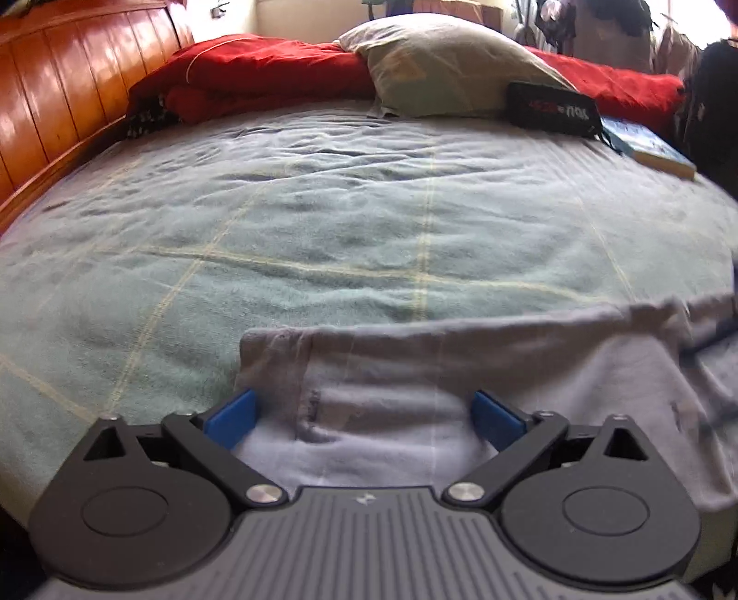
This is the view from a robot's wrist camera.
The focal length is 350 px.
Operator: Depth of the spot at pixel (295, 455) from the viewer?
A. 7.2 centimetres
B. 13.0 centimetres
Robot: B
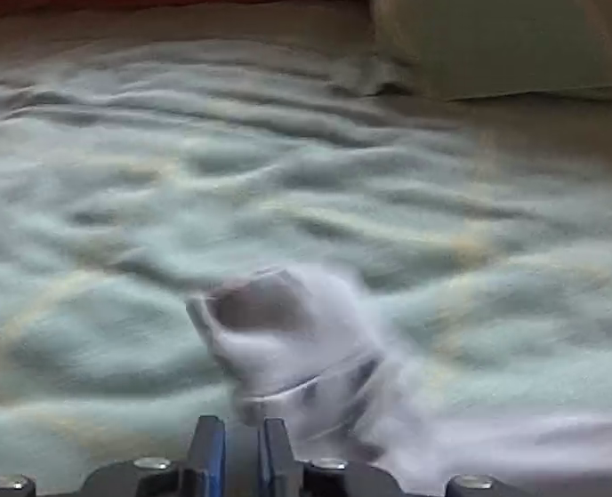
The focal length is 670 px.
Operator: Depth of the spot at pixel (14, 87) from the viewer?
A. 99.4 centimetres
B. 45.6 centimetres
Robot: B
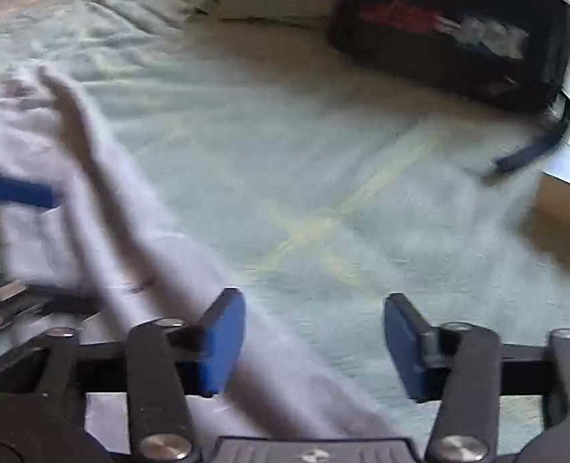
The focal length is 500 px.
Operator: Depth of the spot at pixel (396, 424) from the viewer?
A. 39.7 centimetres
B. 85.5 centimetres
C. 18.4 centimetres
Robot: C
